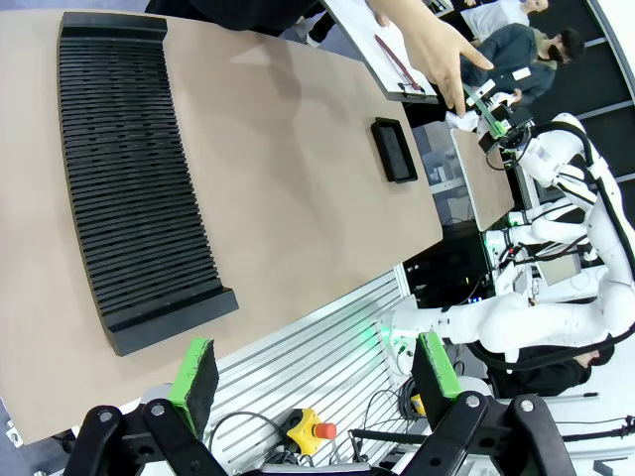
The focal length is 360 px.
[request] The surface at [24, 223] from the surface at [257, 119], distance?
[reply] 0.45 m.
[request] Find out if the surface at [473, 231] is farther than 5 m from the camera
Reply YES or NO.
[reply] NO.
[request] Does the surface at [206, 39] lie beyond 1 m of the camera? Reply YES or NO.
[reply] NO.
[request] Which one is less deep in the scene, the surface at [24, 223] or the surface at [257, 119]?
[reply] The surface at [24, 223].
